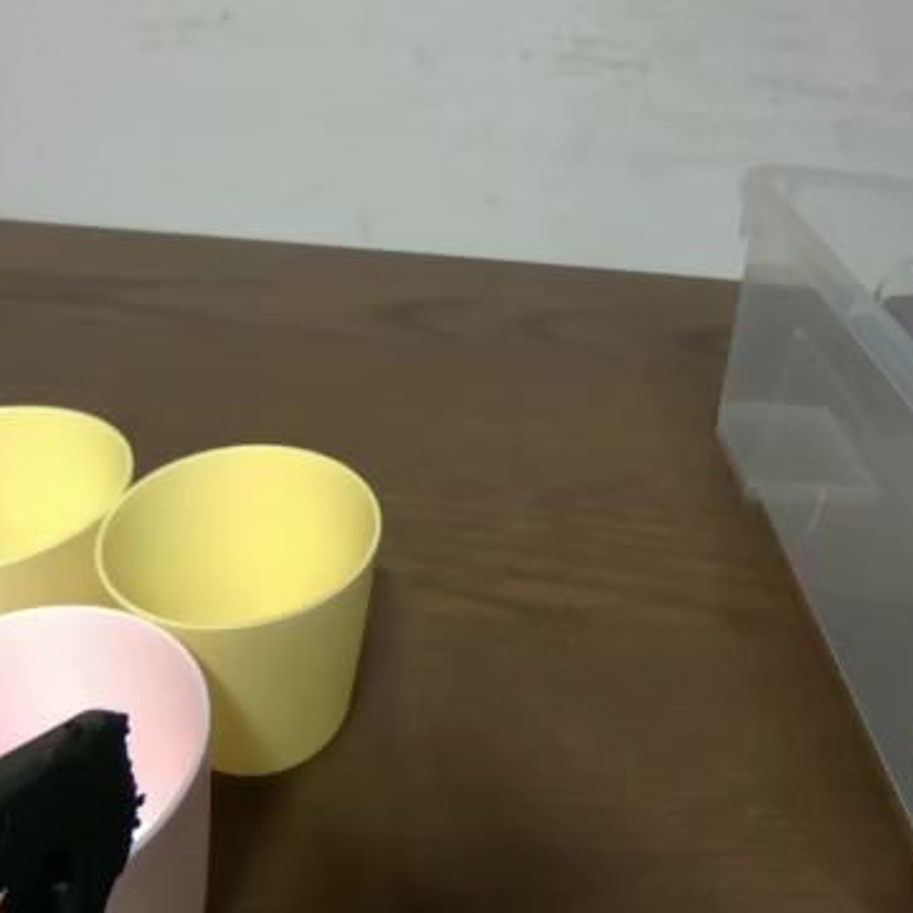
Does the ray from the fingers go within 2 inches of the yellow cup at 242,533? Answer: Nope.
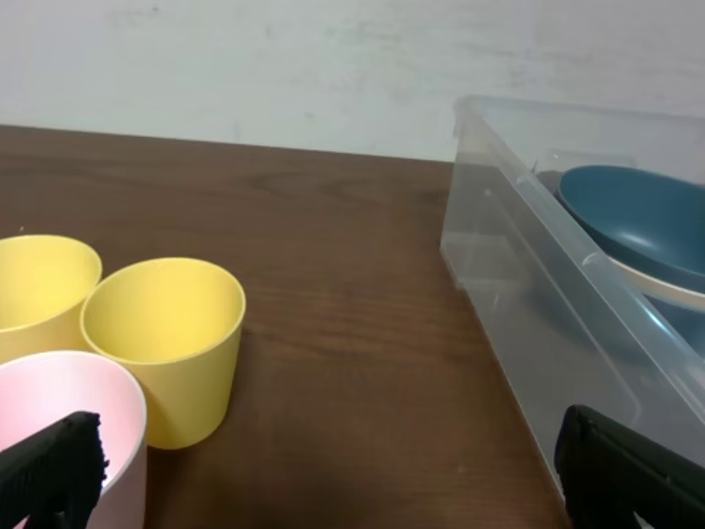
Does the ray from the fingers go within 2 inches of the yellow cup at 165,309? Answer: Nope.
